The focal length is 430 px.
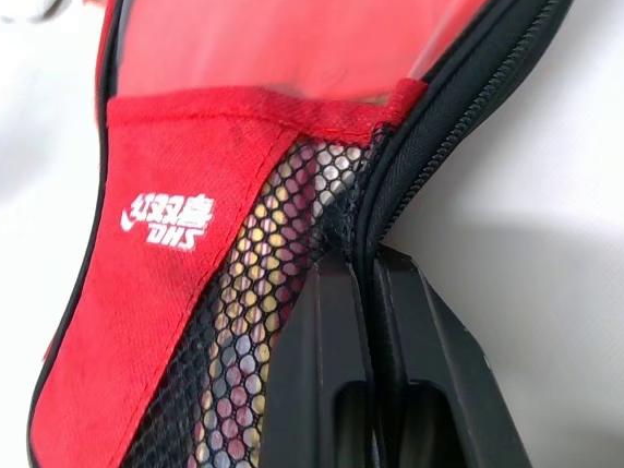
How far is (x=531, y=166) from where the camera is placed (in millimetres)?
119

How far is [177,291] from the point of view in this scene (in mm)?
115

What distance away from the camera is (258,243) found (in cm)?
10.2

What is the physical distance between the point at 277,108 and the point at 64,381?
0.11m

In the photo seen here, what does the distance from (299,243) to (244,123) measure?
3.8cm

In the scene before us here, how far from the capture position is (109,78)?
19.4cm

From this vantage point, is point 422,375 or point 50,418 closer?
point 422,375

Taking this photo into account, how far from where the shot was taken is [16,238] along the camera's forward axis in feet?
0.72

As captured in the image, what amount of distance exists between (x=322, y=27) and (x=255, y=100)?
3.0cm

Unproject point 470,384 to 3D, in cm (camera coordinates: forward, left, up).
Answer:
(6.1, -2.2, -2.1)

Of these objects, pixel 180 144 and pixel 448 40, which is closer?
pixel 448 40

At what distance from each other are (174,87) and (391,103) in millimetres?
93

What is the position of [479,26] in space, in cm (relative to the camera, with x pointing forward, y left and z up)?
(8.1, -3.2, 3.9)

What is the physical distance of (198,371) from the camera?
10.2 cm

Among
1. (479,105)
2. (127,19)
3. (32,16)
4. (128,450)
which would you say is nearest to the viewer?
(479,105)

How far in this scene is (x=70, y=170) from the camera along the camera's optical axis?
0.710ft

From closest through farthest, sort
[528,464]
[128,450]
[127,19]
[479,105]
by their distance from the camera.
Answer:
[528,464]
[479,105]
[128,450]
[127,19]

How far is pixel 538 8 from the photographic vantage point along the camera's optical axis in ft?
0.26

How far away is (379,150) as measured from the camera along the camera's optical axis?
0.09 metres

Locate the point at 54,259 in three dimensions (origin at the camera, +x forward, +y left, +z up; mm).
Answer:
(206, 123, -12)

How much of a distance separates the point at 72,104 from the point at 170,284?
6.53 inches

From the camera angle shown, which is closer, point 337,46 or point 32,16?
point 337,46

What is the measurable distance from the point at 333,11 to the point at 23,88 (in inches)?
8.68
